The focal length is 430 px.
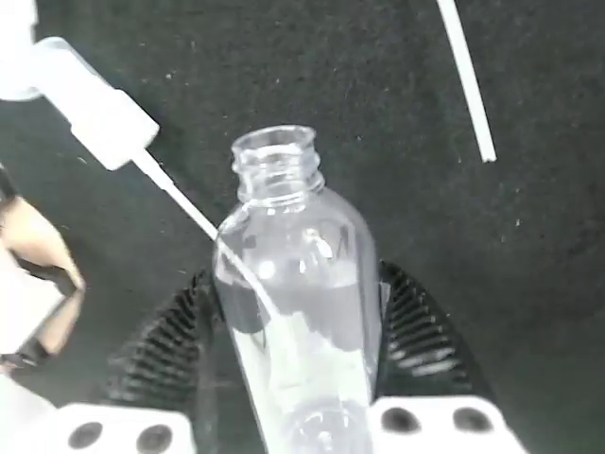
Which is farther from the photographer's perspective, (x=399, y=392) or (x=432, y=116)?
(x=432, y=116)

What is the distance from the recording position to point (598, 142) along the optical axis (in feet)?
0.426

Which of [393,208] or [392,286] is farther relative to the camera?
[393,208]

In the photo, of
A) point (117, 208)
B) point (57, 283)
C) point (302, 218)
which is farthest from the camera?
point (57, 283)

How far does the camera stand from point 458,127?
0.135m

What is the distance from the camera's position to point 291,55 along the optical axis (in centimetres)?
13.5

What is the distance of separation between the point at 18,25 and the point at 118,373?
0.399 feet

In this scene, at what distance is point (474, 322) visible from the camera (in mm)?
170

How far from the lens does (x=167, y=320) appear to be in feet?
0.343

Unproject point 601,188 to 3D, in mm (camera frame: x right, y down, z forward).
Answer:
(97, -10, 136)

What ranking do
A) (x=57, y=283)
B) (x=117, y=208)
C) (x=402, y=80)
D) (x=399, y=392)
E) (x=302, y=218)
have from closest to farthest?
(x=399, y=392) → (x=302, y=218) → (x=402, y=80) → (x=117, y=208) → (x=57, y=283)

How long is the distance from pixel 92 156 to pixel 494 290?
0.161 metres

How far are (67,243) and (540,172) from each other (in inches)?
7.45

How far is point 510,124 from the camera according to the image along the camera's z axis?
132 mm

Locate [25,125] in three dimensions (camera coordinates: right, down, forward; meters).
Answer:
(-0.105, -0.037, 0.166)

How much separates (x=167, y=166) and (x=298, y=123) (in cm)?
5.4

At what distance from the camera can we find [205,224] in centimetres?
17.1

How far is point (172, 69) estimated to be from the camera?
14.4 centimetres

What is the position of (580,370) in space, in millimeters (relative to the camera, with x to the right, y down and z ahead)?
(113, 59, 171)

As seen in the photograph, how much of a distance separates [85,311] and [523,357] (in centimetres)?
19.8

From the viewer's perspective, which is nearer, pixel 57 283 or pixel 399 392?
pixel 399 392

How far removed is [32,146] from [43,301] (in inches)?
3.28

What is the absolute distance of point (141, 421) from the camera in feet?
0.252
